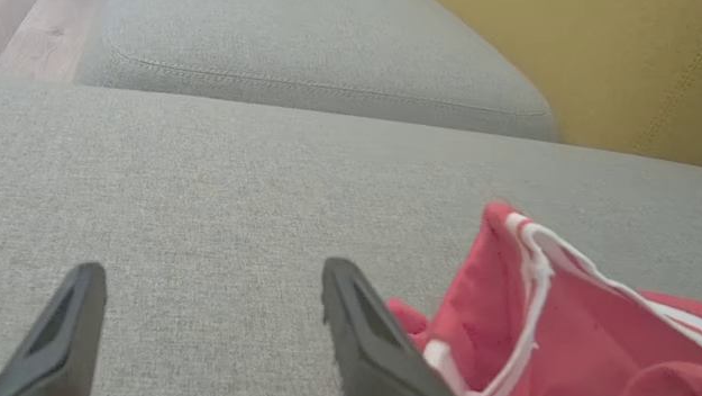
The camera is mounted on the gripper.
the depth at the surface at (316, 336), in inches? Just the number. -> 8.9
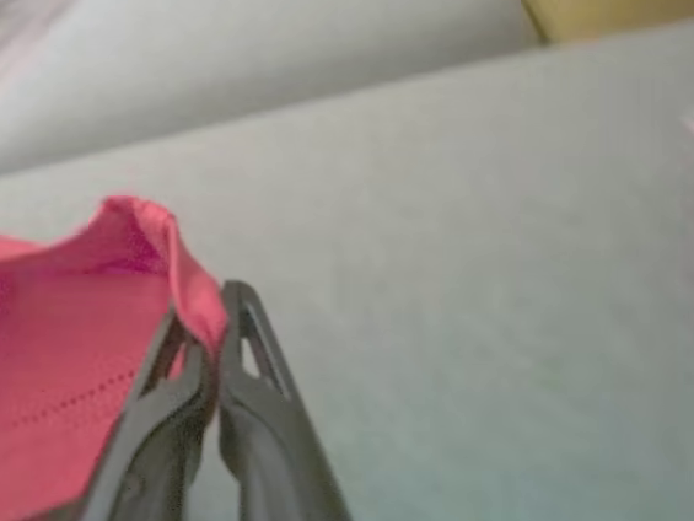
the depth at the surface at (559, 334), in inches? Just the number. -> 7.7
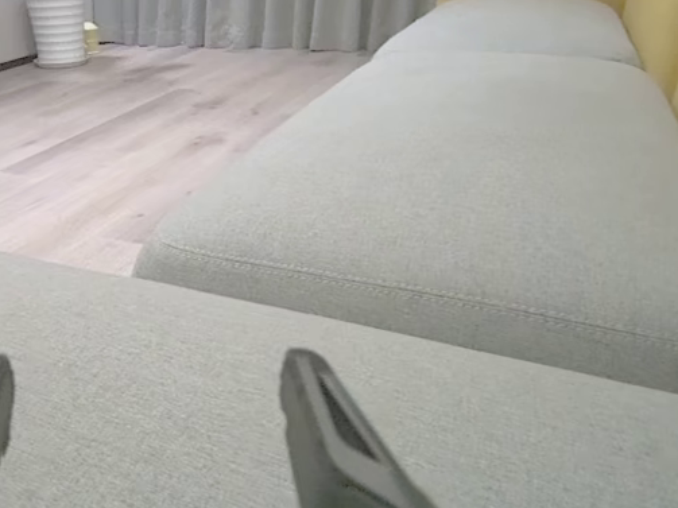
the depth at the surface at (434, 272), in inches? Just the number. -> 24.5
